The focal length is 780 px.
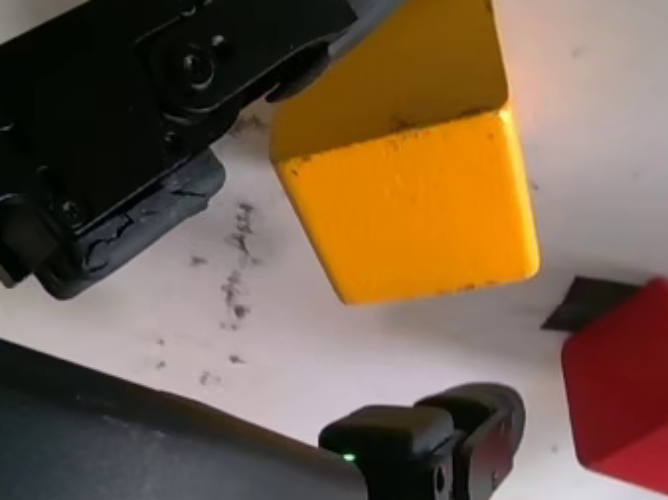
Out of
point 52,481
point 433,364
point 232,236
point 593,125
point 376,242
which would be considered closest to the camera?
point 52,481

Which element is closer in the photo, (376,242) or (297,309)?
(376,242)

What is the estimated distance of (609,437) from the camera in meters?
0.243

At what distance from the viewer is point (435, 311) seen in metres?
0.266

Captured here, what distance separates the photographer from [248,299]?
26.4 centimetres

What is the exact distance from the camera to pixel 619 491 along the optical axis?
0.356 meters

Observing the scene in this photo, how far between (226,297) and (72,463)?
0.202 m

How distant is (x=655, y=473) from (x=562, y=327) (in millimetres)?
55

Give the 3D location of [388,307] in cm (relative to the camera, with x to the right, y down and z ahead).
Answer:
(1.8, 2.0, 26.5)

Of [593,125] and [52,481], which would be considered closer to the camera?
[52,481]

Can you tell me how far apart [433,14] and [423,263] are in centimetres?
5.3

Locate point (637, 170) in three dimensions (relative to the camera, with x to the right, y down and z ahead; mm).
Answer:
(82, -21, 214)

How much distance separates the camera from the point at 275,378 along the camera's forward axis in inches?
11.76

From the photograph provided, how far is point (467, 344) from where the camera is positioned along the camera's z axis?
0.915ft

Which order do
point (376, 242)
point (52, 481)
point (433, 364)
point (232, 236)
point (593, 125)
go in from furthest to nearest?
point (433, 364), point (232, 236), point (593, 125), point (376, 242), point (52, 481)

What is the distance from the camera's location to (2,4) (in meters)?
0.185

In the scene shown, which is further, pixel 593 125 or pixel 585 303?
pixel 585 303

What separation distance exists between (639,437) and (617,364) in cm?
2.7

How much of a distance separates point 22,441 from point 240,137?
6.22 inches

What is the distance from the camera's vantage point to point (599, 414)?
9.83 inches

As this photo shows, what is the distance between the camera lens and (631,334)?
24.9cm

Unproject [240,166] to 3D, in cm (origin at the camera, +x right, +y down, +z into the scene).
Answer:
(-2.6, -2.3, 21.8)
